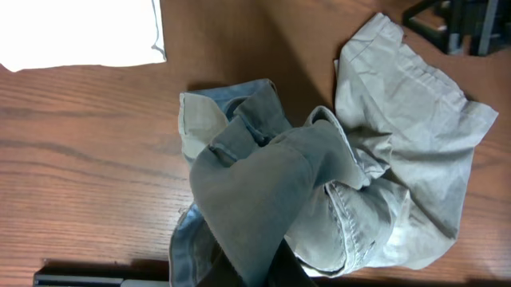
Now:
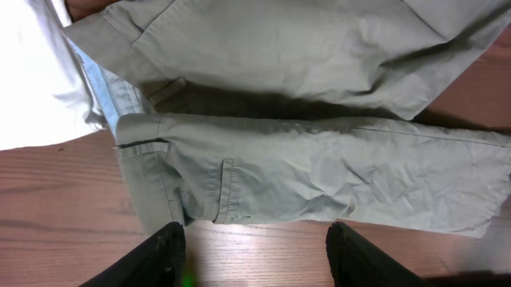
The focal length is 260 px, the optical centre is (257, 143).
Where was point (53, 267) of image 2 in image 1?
[81, 204]
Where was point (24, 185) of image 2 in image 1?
[79, 109]
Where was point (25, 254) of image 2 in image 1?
[59, 184]
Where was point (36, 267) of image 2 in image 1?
[65, 201]
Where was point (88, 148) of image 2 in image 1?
[144, 81]
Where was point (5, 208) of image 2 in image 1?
[57, 131]
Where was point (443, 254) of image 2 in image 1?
[493, 251]
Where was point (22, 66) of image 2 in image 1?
out of view
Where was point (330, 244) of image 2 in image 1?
on the gripper
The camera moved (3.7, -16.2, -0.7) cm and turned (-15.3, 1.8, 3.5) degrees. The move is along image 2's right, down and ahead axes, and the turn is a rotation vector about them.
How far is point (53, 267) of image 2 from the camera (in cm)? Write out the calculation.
Match in image 1: (81, 204)
Lens distortion: small
With the camera's turn undone = (81, 204) rotated by (15.3, -1.8, -3.5) degrees = (77, 145)
Disparity in y = 145 - 267 = -122 px
Pixels from centre = 145 - 143 = 2 px
Depth = (focal length * move down - pixels from centre * move ahead) / disparity = (260 * (-16.2) - 2 * (-0.7)) / (-122) = (-4212 - (-1.4)) / (-122) = -4210.6 / (-122) = 34.5 cm
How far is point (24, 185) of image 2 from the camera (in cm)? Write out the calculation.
Match in image 1: (79, 109)
Lens distortion: small
With the camera's turn undone = (79, 109) rotated by (15.3, -1.8, -3.5) degrees = (49, 45)
Disparity in y = 45 - 185 = -140 px
Pixels from centre = 45 - 143 = -98 px
Depth = (focal length * move down - pixels from centre * move ahead) / disparity = (260 * (-16.2) - (-98) * (-0.7)) / (-140) = (-4212 - 68.6) / (-140) = -4280.6 / (-140) = 30.6 cm
